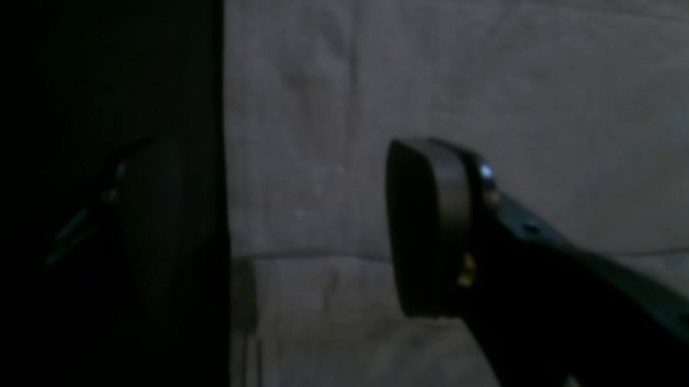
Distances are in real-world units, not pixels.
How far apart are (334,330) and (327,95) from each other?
11.7 cm

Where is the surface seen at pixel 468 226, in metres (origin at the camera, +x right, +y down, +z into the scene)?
(0.023, 0.006, 0.084)

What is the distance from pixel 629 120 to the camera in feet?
0.89

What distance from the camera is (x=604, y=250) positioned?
0.838ft

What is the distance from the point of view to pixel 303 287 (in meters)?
0.20

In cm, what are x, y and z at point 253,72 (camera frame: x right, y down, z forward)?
(-4.6, -6.1, 20.6)

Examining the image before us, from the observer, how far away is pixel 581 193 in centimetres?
25.5

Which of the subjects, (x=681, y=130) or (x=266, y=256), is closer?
(x=266, y=256)

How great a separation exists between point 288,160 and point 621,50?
0.713 ft

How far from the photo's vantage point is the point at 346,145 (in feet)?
0.71

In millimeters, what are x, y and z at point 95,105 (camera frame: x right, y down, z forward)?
(-116, -41, 182)

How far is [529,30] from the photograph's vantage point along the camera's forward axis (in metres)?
0.26

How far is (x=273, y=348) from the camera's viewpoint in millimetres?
196

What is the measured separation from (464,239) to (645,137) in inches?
9.70

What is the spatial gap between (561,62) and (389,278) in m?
0.16

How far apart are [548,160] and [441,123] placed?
0.07 meters

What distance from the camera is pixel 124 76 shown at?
18.7 centimetres

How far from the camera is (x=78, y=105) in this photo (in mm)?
180

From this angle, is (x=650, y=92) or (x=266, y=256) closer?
(x=266, y=256)

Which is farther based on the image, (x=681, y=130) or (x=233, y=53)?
(x=681, y=130)

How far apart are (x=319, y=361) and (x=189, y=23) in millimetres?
175
